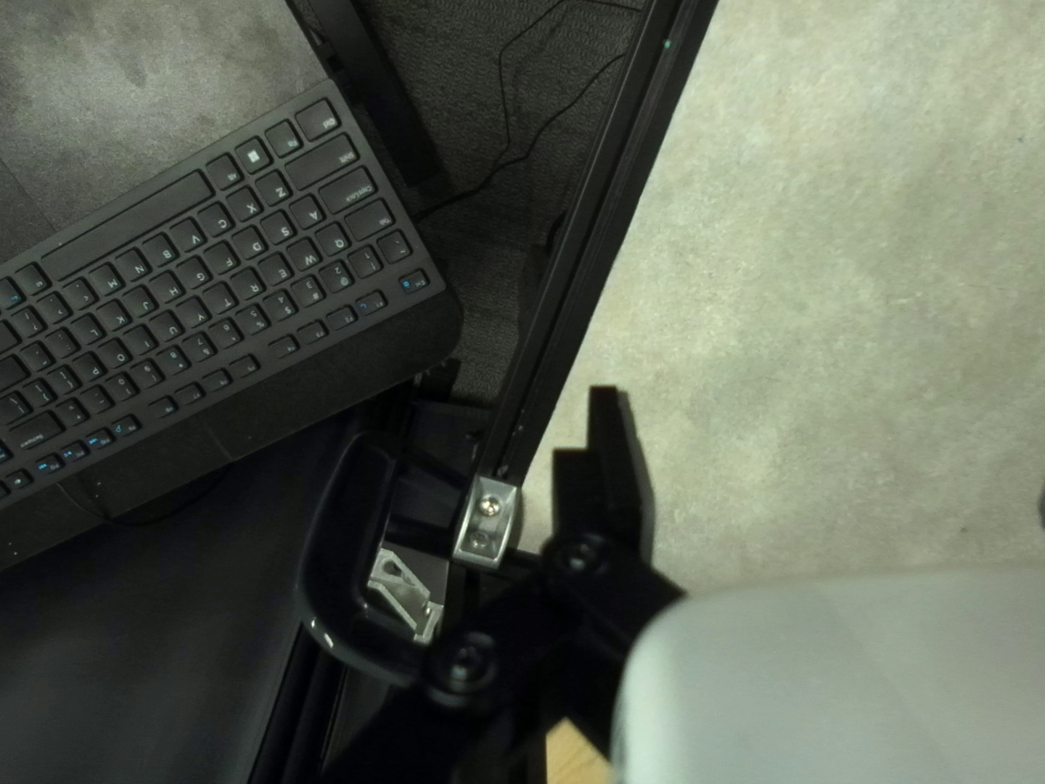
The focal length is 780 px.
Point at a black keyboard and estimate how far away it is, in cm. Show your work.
Pixel: (252, 257)
Edge pixels: (49, 239), (156, 432)
Size in the image = sqrt((156 - 49)**2 + (432 - 239)**2) = 221 px
True size ~ 12.6 cm
Depth = focal length * true size / size in the image = 780 * 12.6 / 221 = 44.5 cm
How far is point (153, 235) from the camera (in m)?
0.436
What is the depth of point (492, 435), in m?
0.314
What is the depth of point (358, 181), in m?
0.423
